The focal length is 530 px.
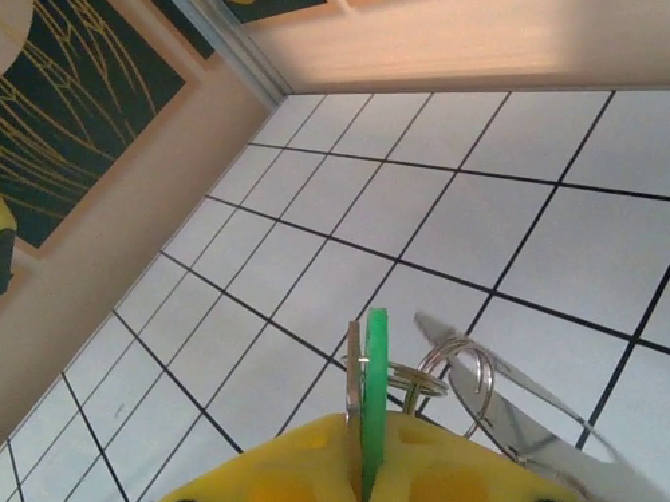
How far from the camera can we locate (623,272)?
0.32 metres

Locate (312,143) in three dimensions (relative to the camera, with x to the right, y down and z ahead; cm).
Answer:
(-2.7, -13.4, 66.6)

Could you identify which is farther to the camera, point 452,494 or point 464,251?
point 464,251

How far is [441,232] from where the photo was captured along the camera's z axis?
1.438 ft

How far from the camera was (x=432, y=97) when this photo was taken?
0.57 meters

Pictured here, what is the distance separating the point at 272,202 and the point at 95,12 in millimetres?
346

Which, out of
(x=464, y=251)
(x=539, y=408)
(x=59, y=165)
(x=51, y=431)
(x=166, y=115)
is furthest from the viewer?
(x=166, y=115)

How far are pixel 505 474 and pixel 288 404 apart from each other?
0.38 metres

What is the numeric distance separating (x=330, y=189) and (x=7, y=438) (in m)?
0.53

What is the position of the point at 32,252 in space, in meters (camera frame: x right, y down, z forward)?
(-0.394, 0.002, 0.699)

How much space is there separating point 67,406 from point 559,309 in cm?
57.5

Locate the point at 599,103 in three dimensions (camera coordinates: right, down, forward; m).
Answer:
(0.213, -0.118, 0.415)

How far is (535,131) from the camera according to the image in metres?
0.44

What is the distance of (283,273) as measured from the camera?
53.9 cm

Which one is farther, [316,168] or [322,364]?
[316,168]

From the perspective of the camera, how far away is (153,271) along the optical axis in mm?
718

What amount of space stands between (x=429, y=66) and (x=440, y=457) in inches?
22.05

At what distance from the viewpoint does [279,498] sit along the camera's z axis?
2.79 inches

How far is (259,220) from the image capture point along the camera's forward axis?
62.9cm

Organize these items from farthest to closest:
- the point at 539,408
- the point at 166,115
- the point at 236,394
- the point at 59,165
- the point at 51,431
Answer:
the point at 166,115
the point at 59,165
the point at 51,431
the point at 236,394
the point at 539,408

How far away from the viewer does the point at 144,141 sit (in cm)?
75.2

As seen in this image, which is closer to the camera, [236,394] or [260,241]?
[236,394]

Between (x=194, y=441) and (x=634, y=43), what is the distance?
487 mm
